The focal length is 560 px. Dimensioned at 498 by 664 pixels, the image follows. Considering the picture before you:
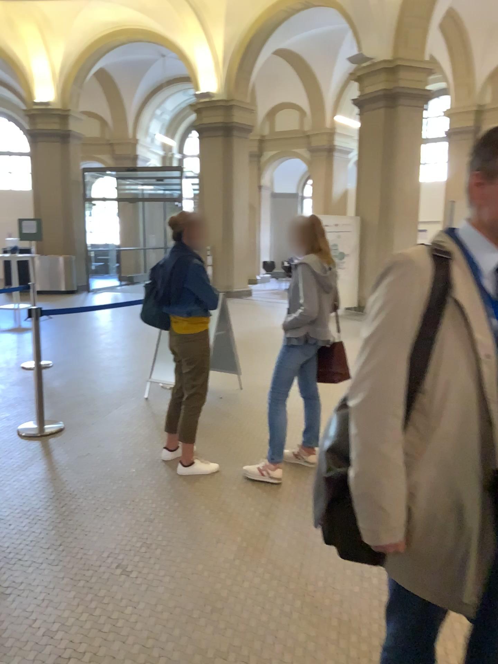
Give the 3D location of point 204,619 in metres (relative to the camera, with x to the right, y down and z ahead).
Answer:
(-0.18, 1.14, 2.19)

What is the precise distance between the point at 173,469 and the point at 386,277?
8.68 ft

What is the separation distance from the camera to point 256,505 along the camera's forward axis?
10.3ft

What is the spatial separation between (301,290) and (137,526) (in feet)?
5.22

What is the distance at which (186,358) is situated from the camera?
348 cm

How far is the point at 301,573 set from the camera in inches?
98.6

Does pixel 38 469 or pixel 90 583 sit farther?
pixel 38 469

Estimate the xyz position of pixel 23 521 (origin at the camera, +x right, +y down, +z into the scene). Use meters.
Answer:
(-1.20, 1.01, 2.94)

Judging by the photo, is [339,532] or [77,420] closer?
[339,532]

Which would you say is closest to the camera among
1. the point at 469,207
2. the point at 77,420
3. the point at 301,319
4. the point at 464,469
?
the point at 464,469

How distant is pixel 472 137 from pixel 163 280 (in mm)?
2382

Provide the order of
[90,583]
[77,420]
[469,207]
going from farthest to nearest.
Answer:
[77,420] → [90,583] → [469,207]

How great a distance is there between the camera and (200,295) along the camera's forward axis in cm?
339

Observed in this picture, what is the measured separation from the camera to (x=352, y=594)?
7.81 feet

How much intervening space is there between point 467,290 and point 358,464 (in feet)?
1.46

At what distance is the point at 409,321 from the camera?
1.18 meters

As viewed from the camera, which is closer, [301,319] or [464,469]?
[464,469]

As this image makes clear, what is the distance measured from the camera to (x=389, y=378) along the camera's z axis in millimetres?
1170

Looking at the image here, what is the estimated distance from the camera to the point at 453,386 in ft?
3.87

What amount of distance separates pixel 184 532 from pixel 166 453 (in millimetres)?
1018

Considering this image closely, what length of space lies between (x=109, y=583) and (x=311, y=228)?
2.18 metres

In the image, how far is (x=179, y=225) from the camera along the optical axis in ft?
11.1

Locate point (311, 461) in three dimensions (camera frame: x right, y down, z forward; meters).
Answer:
(0.41, 0.87, 3.68)
